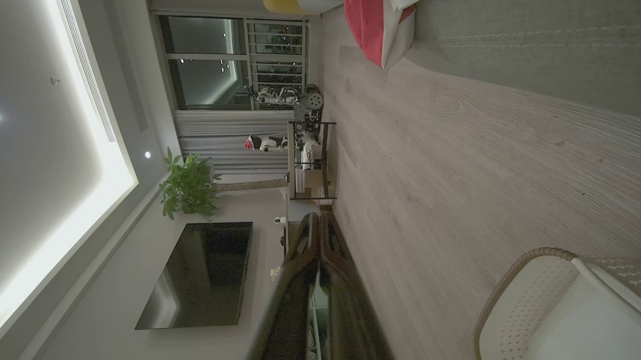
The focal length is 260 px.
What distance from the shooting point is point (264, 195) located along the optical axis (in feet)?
11.564

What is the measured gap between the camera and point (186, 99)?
3.967 m

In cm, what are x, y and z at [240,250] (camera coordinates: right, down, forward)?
(-82.8, 73.3, 268.3)

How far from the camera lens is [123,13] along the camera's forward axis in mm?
3099

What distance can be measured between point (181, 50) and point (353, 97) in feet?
10.117

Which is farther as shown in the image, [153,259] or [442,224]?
[153,259]

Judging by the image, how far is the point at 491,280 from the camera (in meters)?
0.652

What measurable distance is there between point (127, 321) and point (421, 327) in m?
2.362

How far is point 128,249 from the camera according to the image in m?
2.793

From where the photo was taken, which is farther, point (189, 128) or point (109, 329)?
point (189, 128)

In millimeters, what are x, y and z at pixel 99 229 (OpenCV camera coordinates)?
(-2384, 530, 2719)

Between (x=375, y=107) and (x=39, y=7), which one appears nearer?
(x=375, y=107)

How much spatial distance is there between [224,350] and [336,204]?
153.2cm

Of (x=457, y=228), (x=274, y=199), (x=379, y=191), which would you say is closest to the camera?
(x=457, y=228)

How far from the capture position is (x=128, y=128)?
3324mm

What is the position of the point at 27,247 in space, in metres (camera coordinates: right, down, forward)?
(-2.510, 0.580, 2.082)

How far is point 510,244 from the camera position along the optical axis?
0.592 meters

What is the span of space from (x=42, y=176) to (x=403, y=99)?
10.423ft

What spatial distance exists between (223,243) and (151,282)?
736 millimetres

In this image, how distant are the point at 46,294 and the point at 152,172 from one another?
1.955 metres

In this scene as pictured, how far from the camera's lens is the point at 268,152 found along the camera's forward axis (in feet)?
13.070

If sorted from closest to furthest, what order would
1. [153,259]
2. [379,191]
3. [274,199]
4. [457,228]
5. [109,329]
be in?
[457,228] < [379,191] < [109,329] < [153,259] < [274,199]

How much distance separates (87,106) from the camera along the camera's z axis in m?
2.824
